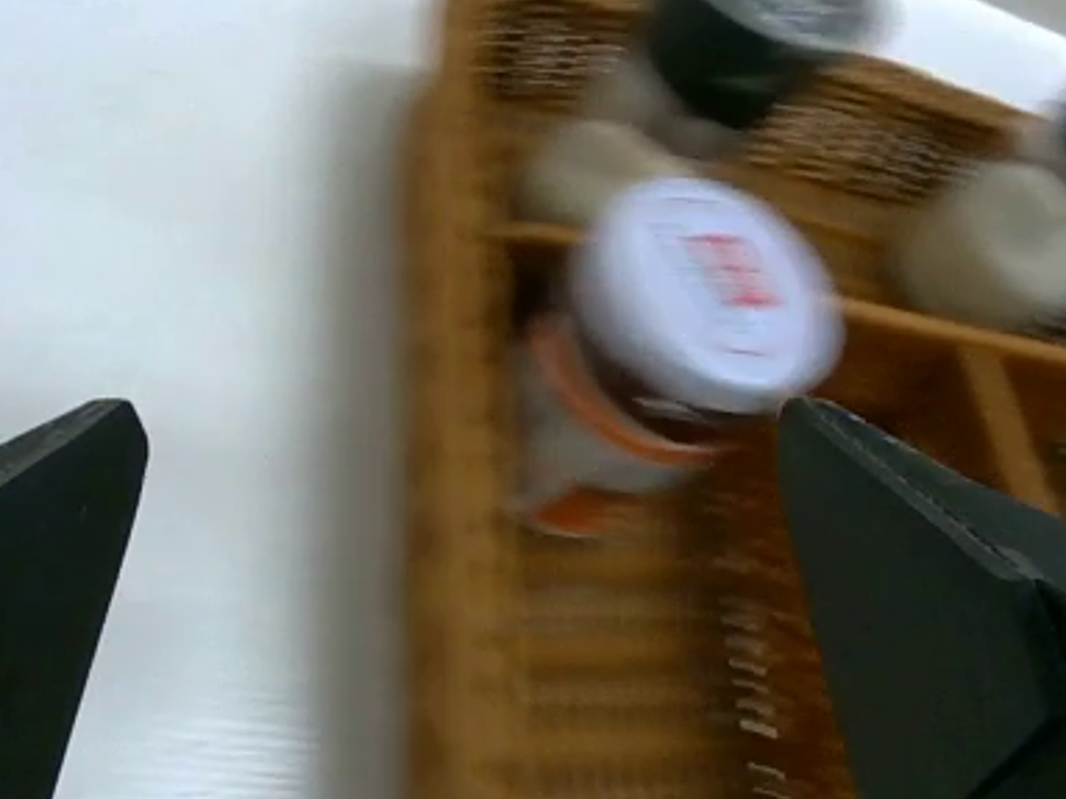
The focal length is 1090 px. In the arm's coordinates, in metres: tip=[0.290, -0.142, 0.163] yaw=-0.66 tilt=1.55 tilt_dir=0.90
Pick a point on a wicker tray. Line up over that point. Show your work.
Wicker tray: at (630, 778)
Going straight down, the gripper lands at: (212, 733)
Offset right in the picture: about 0.107 m
Offset up in the picture: about -0.001 m
Picture right, in the arm's axes = (cos(yaw), sin(yaw)) = (cos(-0.66), sin(-0.66)) = (0.790, -0.613)
Picture up, in the arm's axes = (-sin(yaw), cos(yaw)) = (0.613, 0.790)
Move = offset right * picture right + offset up * picture up = 0.107 * (0.790, -0.613) + (-0.001) * (0.613, 0.790) = (0.084, -0.066) m
Goal = tip + move = (0.290, -0.142) + (0.084, -0.066) = (0.374, -0.208) m
Distance to move = sqrt(0.084^2 + (-0.066)^2) = 0.107 m
Lined up before the move (within 0.02 m)? 0.107 >= 0.02, so no
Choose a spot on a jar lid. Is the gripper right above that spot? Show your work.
Jar lid: at (705, 296)
Going straight down, the gripper lands at: (212, 733)
Offset right in the picture: about 0.079 m
Offset up in the picture: about 0.079 m
Picture right, in the arm's axes = (cos(yaw), sin(yaw)) = (cos(-0.66), sin(-0.66)) = (0.790, -0.613)
Picture up, in the arm's axes = (-sin(yaw), cos(yaw)) = (0.613, 0.790)
Move = offset right * picture right + offset up * picture up = 0.079 * (0.790, -0.613) + 0.079 * (0.613, 0.790) = (0.111, 0.014) m
Goal = tip + move = (0.290, -0.142) + (0.111, 0.014) = (0.401, -0.128) m
Distance to move = sqrt(0.111^2 + 0.014^2) = 0.112 m
Lined up (within 0.02 m)? 0.112 >= 0.02, so no
